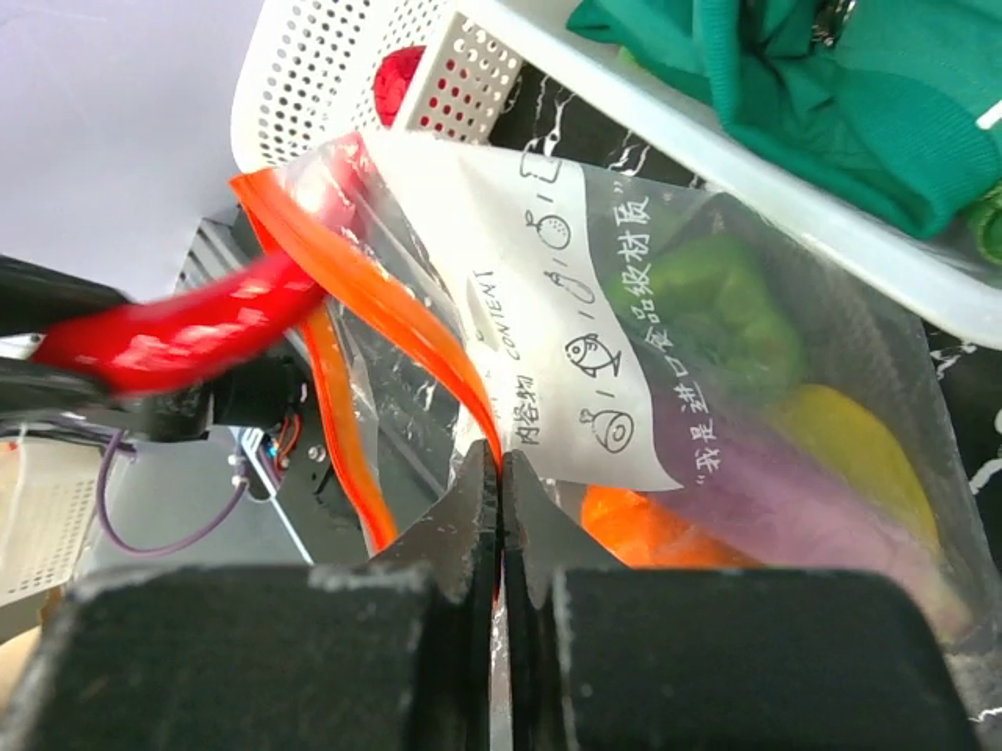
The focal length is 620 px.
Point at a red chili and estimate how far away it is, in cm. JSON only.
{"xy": [176, 343], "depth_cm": 18.6}
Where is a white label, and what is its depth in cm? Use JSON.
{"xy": [498, 218], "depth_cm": 14.4}
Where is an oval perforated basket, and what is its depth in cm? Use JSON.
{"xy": [47, 476], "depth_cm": 73.8}
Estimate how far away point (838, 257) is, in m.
0.172
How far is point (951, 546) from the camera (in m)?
0.223
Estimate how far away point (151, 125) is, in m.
0.621
